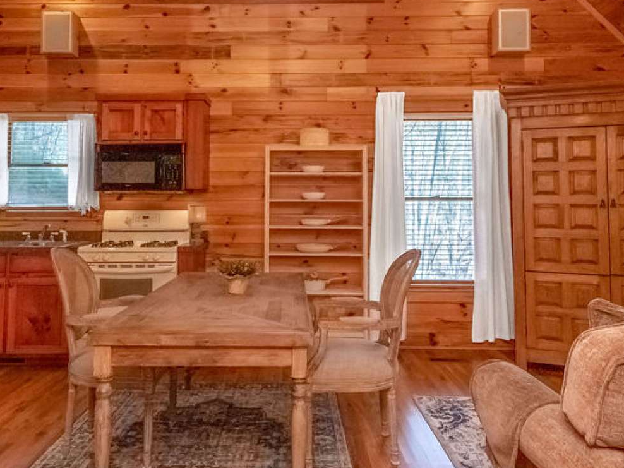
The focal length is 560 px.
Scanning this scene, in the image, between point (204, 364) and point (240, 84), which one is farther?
point (240, 84)

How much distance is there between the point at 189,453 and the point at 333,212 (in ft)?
8.74

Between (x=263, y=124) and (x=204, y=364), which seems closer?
(x=204, y=364)

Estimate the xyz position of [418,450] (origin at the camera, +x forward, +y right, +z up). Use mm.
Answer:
(3078, 542, -1101)

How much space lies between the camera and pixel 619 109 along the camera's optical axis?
4044mm

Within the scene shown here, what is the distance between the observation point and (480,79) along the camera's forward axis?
4984 millimetres

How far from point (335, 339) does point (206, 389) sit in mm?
1123

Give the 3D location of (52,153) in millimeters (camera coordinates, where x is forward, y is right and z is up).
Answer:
(4910, -2369, 744)

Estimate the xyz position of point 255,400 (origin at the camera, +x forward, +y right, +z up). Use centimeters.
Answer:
(369, -37, -104)

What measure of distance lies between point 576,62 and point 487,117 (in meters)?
0.96

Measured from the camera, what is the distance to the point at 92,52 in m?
4.81

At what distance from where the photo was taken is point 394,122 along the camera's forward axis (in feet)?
16.2

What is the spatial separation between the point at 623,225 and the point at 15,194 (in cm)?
496

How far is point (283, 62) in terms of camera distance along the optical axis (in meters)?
4.92

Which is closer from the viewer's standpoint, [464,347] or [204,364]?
[204,364]

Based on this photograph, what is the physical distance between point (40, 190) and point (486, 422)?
432 cm

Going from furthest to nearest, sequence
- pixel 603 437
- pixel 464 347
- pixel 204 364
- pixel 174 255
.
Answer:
pixel 464 347 > pixel 174 255 > pixel 204 364 > pixel 603 437

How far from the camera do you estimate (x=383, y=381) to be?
2.76 m

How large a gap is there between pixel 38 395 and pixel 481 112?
410cm

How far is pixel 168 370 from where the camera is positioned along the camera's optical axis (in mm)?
3919

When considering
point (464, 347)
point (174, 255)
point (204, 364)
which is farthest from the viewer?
point (464, 347)

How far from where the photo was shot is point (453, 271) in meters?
5.16

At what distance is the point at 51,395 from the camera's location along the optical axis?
3.77 m
